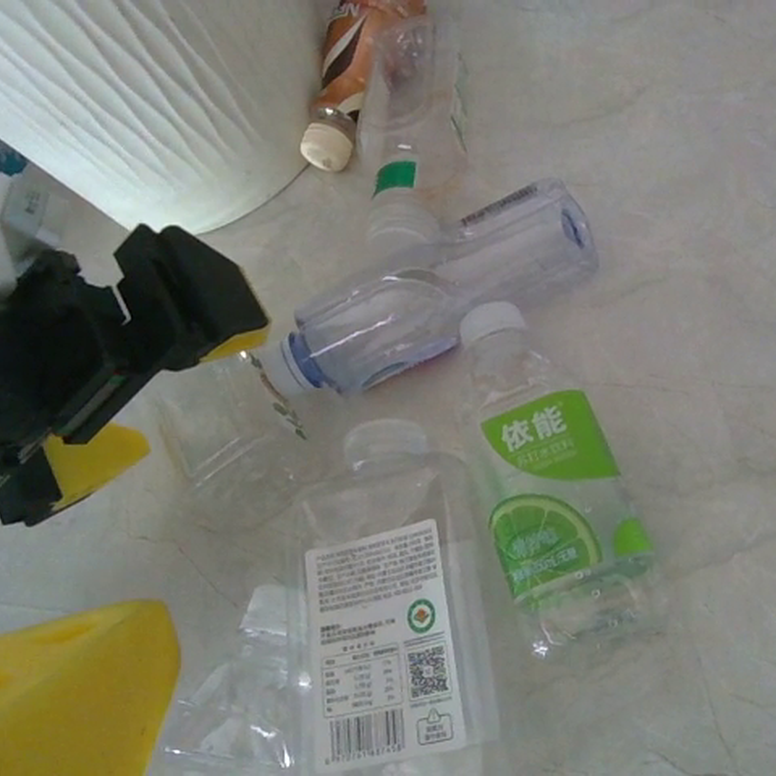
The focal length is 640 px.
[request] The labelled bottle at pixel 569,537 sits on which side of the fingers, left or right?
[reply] right
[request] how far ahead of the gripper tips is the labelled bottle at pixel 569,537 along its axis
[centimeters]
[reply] ~11.9 cm
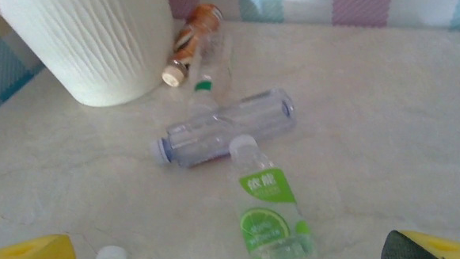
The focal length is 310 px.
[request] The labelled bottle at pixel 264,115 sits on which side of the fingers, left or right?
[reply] right
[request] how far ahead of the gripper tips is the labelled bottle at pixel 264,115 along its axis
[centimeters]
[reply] ~27.8 cm
